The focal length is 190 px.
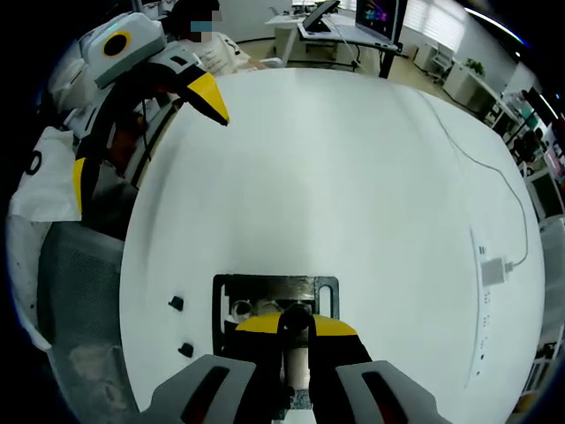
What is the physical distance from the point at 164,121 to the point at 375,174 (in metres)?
1.924

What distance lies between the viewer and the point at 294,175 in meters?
0.242

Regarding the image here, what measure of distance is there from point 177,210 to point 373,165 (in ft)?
0.947

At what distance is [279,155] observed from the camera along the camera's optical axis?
0.255 metres

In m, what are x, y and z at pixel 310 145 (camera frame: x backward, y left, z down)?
(-0.261, -0.030, -0.118)

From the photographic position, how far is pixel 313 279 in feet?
0.519

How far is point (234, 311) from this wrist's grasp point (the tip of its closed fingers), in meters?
0.055

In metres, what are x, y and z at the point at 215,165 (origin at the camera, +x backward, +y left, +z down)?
(-0.253, 0.110, -0.087)

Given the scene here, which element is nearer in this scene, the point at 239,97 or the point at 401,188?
the point at 401,188

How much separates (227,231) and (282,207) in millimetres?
73

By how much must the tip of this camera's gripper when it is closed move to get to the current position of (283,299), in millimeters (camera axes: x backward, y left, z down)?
(-21, 9, 0)

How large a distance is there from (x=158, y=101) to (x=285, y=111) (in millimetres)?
2007

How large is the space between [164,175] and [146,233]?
0.101 m

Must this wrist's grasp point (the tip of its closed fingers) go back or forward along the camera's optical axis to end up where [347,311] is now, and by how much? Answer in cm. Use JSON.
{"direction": "forward", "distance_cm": 5.7}

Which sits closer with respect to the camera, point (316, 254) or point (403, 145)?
point (316, 254)

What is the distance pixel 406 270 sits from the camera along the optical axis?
7.67 inches

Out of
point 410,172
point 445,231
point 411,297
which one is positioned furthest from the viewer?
point 410,172

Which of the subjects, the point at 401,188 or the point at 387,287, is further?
the point at 401,188

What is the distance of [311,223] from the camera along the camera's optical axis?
21.8 cm

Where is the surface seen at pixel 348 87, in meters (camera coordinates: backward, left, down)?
(-0.328, -0.131, -0.309)

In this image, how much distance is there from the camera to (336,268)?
0.200 m

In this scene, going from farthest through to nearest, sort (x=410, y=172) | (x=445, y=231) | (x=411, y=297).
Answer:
(x=410, y=172)
(x=445, y=231)
(x=411, y=297)

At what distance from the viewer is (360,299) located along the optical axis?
18.6cm

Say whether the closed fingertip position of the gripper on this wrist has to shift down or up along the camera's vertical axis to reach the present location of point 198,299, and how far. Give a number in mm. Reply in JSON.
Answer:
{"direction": "down", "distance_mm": 26}

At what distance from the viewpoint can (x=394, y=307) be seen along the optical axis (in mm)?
180

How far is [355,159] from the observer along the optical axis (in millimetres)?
251

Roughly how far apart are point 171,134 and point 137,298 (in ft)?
0.997
